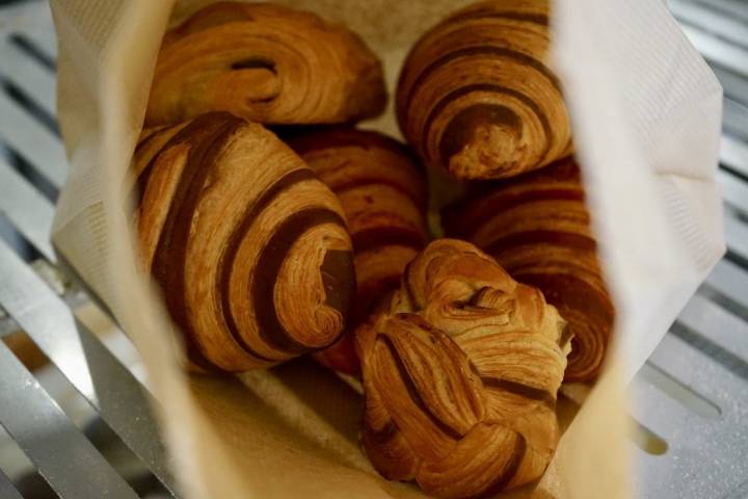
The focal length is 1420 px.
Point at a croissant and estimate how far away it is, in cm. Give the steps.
Position in the image: (241, 243)
Edge pixels: (177, 125), (299, 353)
Size in pixels = √((299 - 177)² + (353 - 125)²) = 259 px
Physical size ≈ 9.0 cm
Depth = focal length · physical size / size in pixels = 1420 · 9.0 / 259 = 49.3 cm
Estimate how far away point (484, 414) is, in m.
0.466
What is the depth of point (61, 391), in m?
0.565
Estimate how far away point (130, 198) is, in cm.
49.6
